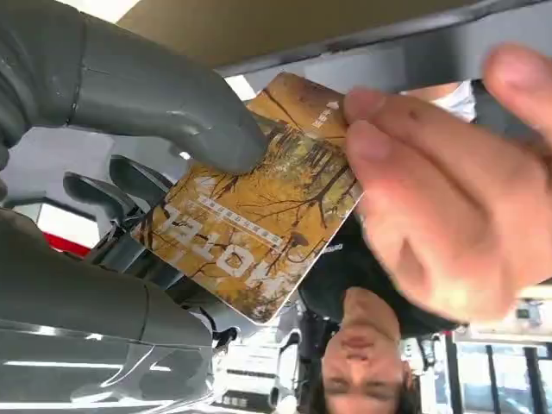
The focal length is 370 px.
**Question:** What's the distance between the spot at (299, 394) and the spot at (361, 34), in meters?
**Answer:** 1.830 m

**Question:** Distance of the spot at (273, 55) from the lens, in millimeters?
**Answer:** 140 mm

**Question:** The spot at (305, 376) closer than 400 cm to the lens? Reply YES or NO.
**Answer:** YES

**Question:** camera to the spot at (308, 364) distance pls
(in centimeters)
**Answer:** 177.8 cm

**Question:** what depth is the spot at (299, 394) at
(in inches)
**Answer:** 67.2 in

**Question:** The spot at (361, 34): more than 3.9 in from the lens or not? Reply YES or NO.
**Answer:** YES

